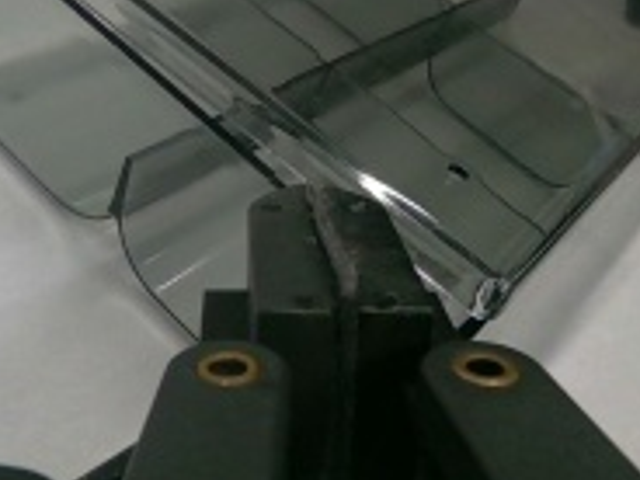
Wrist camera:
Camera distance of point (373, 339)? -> 7.8 centimeters.
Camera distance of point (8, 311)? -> 12.8 centimeters.
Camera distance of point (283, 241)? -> 9.2 centimeters.
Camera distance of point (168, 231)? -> 13.7 centimeters.
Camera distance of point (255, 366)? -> 7.2 centimeters.
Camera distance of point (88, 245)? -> 14.4 centimeters.
